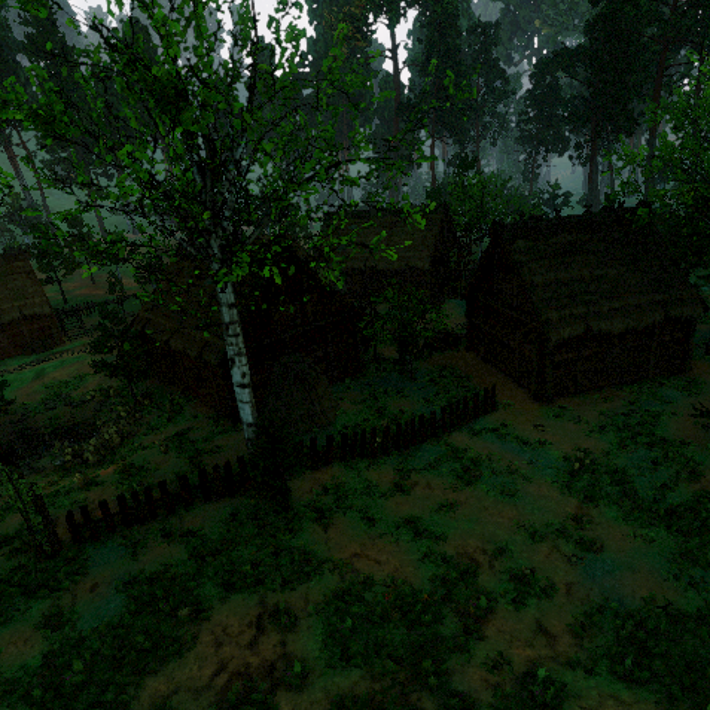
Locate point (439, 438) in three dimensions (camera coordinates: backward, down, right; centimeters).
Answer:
(-2011, 355, 364)

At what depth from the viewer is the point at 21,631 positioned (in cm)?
1188

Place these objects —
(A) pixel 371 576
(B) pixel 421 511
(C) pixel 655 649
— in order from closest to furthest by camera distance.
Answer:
(C) pixel 655 649 → (A) pixel 371 576 → (B) pixel 421 511

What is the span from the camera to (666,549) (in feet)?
41.9

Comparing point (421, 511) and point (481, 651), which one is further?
point (421, 511)

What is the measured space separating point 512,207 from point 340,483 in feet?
226

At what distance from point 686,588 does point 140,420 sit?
2566 cm

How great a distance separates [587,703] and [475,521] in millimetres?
6385

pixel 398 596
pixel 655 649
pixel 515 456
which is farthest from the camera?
pixel 515 456

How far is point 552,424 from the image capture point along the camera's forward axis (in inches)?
792

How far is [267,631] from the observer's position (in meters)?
11.2

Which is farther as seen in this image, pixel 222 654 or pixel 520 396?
pixel 520 396

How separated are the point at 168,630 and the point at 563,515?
11.6m

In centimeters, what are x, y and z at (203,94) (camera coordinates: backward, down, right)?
(-887, -479, -278)

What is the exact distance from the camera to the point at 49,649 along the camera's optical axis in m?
11.2

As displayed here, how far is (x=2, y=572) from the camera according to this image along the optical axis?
14.1 metres

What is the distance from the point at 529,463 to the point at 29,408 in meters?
30.1

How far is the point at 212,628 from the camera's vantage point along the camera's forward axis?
446 inches

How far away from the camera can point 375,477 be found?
698 inches

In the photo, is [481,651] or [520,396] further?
[520,396]

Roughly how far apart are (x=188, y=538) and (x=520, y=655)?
9.69m

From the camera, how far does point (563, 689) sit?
9.32 m

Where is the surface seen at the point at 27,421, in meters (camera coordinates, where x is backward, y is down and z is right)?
(-29.71, 4.10, -19.93)
